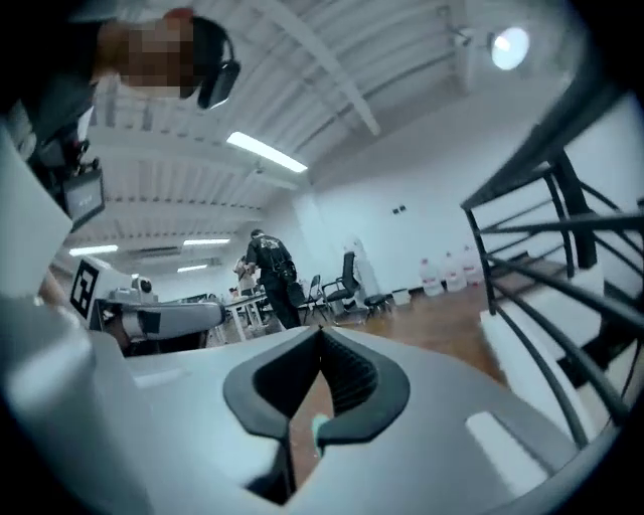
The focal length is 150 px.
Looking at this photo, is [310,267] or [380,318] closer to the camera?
[380,318]

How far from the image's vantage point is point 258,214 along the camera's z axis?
3.90 m

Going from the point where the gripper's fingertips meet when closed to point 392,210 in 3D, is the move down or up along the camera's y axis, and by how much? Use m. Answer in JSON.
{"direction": "up", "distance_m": 0.753}

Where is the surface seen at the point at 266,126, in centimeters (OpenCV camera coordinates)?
(-78.1, -179.1, 167.4)

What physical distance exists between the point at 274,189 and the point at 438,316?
12.481ft

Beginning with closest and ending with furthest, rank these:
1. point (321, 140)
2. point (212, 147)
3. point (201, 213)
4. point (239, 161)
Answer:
point (212, 147) → point (239, 161) → point (321, 140) → point (201, 213)

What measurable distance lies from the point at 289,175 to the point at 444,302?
10.485 ft

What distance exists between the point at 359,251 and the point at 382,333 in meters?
1.32

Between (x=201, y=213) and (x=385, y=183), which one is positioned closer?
(x=385, y=183)

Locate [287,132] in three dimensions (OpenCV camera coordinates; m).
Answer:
(-0.531, -1.851, 1.902)

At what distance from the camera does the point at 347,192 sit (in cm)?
258.3

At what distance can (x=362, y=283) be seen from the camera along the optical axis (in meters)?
2.27

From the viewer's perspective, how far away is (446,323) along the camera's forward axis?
3.497 feet

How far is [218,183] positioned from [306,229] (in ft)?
6.43

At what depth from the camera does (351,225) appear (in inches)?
103.09

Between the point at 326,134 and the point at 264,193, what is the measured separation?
198.0 centimetres

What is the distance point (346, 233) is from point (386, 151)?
154.6 centimetres

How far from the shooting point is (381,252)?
2391mm

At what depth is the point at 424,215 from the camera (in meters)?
1.95

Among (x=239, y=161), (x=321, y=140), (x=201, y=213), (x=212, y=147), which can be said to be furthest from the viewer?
(x=201, y=213)

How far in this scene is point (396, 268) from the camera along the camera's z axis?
227.7 cm

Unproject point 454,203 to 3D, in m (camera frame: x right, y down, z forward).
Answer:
(1.810, -0.721, 1.675)

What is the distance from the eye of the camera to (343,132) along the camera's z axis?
2.19 metres

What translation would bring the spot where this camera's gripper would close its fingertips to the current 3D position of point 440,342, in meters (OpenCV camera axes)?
(0.876, 0.589, 0.778)

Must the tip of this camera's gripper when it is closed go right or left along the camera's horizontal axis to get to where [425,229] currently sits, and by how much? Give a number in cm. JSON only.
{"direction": "right", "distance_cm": 148.7}

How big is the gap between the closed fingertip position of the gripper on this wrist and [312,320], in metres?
2.72

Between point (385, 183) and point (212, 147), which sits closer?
point (212, 147)
